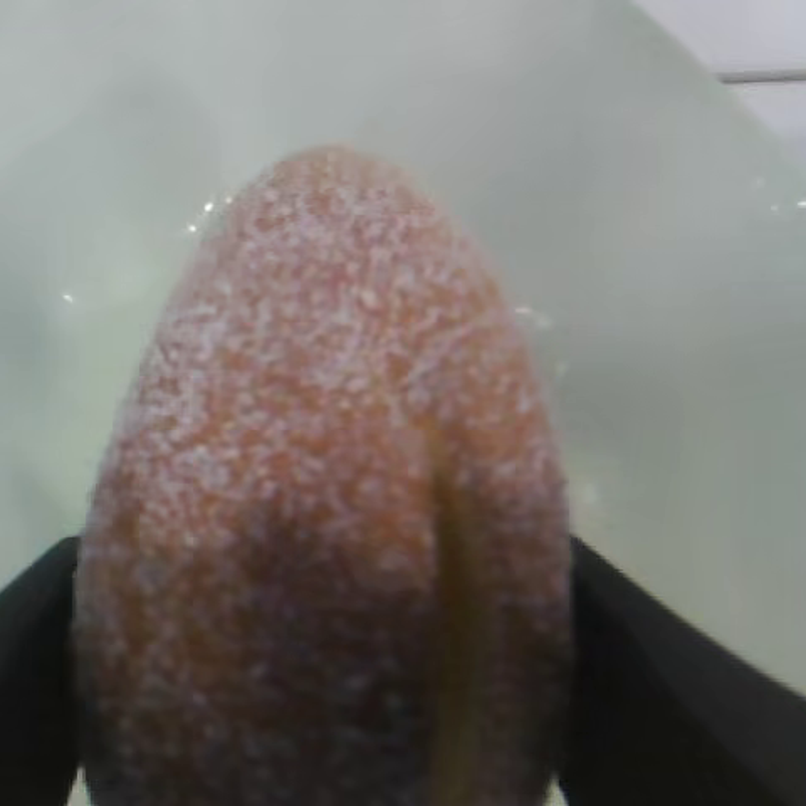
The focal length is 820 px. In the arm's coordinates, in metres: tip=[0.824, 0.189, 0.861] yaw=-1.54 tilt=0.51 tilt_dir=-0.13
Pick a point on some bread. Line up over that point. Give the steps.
Bread: pixel (324, 571)
Spot straight below the gripper: (316, 592)
Gap right in the picture ≈ -0.003 m
Gap up in the picture ≈ 0.007 m
Picture right, in the arm's axes = (cos(yaw), sin(yaw)) = (cos(-1.54), sin(-1.54)) = (0.031, -1.000)
Picture up, in the arm's axes = (-sin(yaw), cos(yaw)) = (1.000, 0.031)
Move = gap right × picture right + gap up × picture up = -0.003 × (0.031, -1.000) + 0.007 × (1.000, 0.031) = (0.007, 0.003) m
Goal = tip + move = (0.824, 0.189) + (0.007, 0.003) = (0.831, 0.192) m
Length of the move = √(0.007² + 0.003²) = 0.008 m
Already lined up (within 0.02 m)? 0.008 < 0.02, so yes
